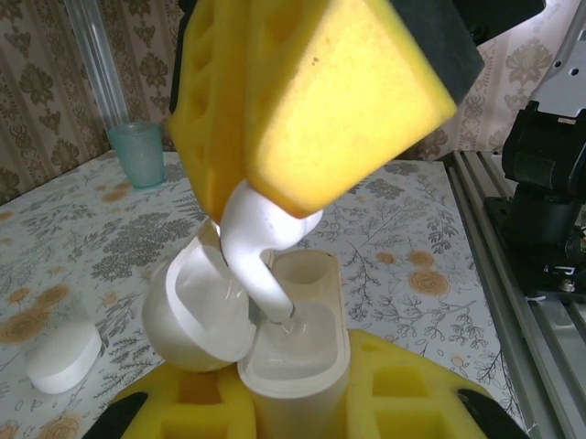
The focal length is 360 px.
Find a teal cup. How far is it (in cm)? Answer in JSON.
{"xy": [135, 141], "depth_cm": 55.7}
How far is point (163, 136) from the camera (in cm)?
81.3
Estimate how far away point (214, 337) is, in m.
0.06
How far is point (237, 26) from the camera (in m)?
0.08
